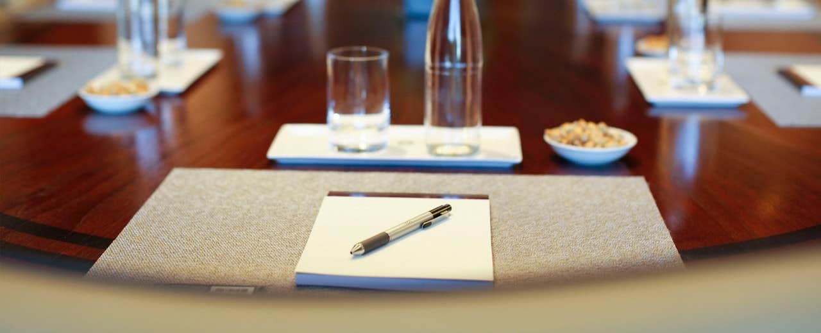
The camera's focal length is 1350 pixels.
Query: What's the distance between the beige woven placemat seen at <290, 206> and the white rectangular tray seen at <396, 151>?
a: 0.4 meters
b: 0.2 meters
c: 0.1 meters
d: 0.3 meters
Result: b: 0.2 meters
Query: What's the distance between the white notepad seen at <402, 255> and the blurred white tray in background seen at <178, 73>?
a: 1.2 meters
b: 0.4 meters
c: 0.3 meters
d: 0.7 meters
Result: d: 0.7 meters
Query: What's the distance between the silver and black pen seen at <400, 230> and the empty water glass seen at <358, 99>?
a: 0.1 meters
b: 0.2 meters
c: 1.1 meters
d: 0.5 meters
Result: b: 0.2 meters
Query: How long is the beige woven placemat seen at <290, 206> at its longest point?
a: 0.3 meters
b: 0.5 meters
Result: b: 0.5 meters
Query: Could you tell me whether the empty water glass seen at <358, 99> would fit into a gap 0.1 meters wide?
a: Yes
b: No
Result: a: Yes
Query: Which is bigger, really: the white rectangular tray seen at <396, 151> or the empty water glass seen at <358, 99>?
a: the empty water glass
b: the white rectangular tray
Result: b: the white rectangular tray
